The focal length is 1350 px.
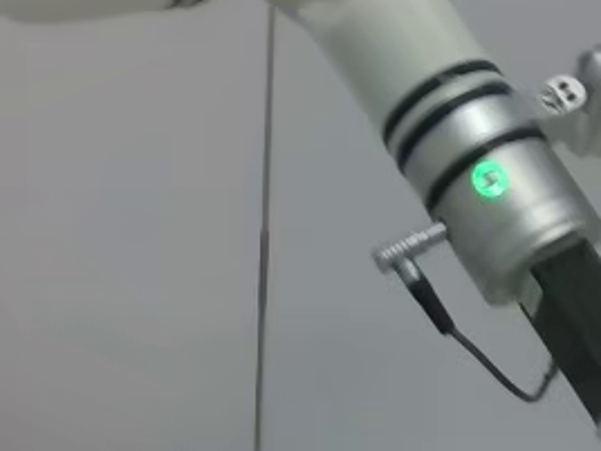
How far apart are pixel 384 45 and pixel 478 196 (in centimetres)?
7.4

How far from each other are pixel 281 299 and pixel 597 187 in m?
0.227

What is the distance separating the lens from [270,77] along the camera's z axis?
85.4 centimetres

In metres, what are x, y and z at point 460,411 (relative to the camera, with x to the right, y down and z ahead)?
(0.107, 0.125, 0.900)

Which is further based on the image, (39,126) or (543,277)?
(39,126)

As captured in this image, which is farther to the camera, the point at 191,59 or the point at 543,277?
the point at 191,59

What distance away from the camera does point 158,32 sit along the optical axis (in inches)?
32.97

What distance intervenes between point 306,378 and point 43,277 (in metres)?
0.173

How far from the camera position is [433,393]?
35.27 inches

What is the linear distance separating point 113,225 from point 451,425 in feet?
0.843

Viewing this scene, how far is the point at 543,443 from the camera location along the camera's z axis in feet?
2.998

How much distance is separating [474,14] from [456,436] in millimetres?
279

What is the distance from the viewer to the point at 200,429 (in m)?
0.867

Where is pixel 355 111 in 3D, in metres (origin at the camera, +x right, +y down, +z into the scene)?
(0.035, -0.072, 0.866)

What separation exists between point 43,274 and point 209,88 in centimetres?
14.9

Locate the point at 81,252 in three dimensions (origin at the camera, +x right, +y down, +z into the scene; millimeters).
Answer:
(-130, 17, 842)

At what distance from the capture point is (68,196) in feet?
2.748

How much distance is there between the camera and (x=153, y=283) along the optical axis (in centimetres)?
85.2

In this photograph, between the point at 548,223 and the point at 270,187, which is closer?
the point at 548,223

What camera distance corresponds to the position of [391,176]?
0.875 metres

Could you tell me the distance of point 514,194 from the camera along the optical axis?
0.529 metres
